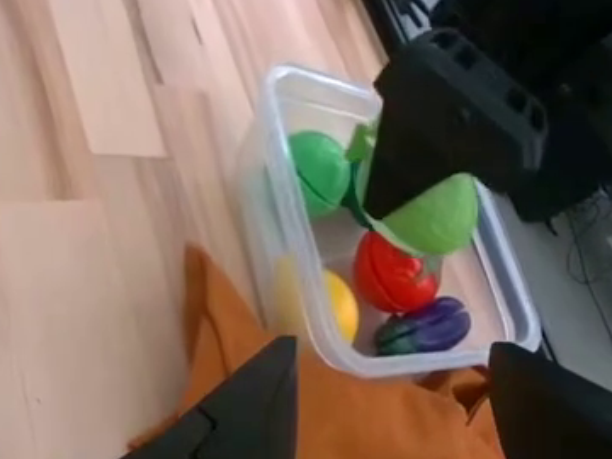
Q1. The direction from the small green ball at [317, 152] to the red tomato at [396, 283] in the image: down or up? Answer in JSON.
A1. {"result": "down"}

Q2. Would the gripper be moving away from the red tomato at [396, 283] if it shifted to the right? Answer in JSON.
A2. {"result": false}

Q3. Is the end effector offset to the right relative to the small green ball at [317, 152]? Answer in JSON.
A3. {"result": true}

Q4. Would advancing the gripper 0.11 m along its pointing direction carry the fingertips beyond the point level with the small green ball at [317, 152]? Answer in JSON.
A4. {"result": false}

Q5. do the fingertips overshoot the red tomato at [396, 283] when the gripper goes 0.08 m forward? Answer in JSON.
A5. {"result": false}

